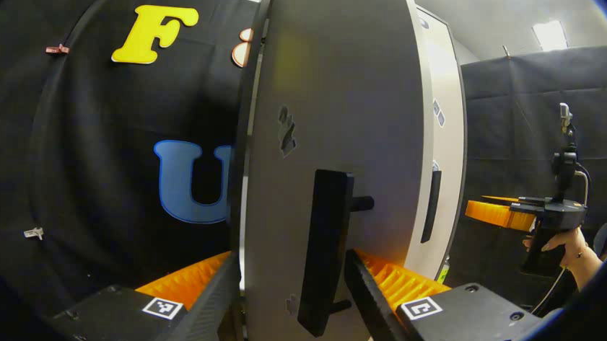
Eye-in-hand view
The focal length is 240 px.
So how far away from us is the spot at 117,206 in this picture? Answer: Around 57.9 centimeters.
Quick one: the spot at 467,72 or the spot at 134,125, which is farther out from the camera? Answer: The spot at 467,72.
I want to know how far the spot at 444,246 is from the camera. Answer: Around 51.2 centimeters.
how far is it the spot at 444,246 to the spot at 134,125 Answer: Around 100.4 centimeters.
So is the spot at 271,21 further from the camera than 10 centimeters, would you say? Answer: Yep.
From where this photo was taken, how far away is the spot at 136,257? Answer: Around 61.7 centimeters.
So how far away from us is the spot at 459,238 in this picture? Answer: Around 105.9 centimeters.
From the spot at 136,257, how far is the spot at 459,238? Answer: Around 155.5 centimeters.
